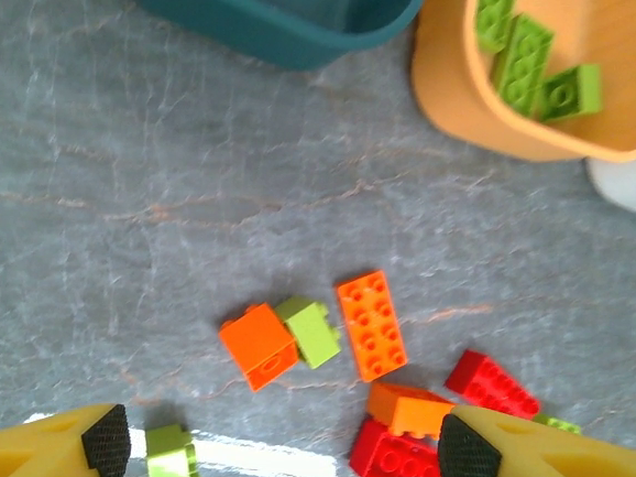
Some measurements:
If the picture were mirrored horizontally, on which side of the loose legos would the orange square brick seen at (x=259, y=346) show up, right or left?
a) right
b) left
a)
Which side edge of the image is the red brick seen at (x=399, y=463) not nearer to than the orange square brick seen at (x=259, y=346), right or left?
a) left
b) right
a)
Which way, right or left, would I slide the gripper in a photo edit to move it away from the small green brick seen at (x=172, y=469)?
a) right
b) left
a)
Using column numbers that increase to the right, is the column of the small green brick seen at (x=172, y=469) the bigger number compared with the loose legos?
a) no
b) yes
a)
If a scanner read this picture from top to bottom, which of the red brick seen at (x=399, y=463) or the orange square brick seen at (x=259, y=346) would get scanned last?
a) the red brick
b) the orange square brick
a)
